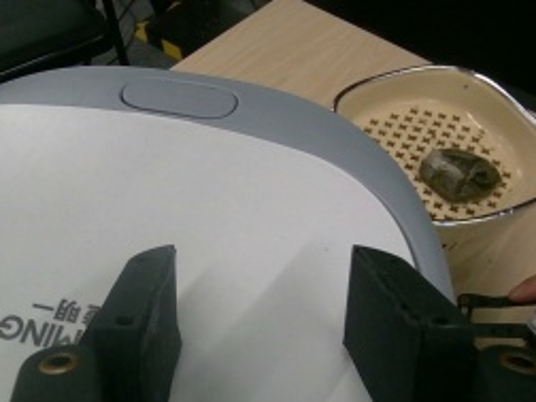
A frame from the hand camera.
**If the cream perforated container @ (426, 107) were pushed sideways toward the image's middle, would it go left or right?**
Left.

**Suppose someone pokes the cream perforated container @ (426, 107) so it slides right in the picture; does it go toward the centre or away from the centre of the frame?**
Away from the centre.

